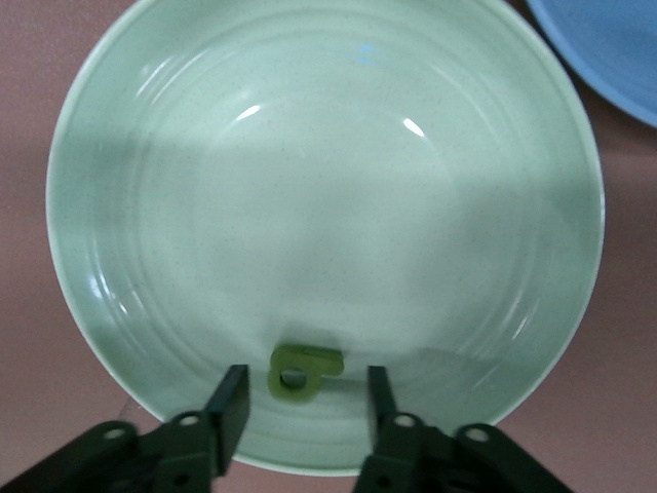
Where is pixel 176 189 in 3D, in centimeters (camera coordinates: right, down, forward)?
(-6.3, -2.5, 16.0)

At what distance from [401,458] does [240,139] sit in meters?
0.121

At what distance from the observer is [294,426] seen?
0.181 meters

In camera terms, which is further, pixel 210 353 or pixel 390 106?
pixel 210 353

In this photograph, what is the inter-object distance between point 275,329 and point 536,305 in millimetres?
108

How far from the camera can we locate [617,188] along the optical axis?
0.153m

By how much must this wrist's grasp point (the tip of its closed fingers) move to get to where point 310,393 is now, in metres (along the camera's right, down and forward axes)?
(0.001, 0.001, 0.010)

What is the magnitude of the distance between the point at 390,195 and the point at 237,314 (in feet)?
0.275

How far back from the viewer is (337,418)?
18.3 cm

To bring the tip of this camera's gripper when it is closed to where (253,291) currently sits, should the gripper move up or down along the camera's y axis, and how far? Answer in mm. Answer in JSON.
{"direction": "up", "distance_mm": 45}

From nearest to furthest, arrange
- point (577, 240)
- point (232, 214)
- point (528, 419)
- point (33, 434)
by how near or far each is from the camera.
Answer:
point (577, 240)
point (232, 214)
point (528, 419)
point (33, 434)

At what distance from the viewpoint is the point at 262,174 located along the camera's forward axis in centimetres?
15.6

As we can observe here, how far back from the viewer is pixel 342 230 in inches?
6.35

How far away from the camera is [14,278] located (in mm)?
183

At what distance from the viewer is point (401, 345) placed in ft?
0.576

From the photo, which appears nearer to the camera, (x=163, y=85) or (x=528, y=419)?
(x=163, y=85)

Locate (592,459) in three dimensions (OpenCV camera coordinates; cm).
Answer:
(12.7, 10.2, 19.2)

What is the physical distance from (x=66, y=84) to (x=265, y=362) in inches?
5.51

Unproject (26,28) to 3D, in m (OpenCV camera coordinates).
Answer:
(-0.115, -0.084, 0.150)

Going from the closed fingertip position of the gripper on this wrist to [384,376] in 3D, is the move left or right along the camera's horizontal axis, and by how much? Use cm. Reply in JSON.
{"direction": "right", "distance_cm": 3.0}

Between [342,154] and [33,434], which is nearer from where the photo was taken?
[342,154]

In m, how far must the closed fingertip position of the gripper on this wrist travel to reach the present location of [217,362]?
0.046

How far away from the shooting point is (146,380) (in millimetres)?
168

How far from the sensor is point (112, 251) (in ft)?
0.530

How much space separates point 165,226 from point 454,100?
12.3 cm

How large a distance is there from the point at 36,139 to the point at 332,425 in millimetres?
176

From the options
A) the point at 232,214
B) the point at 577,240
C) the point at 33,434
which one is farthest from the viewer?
the point at 33,434
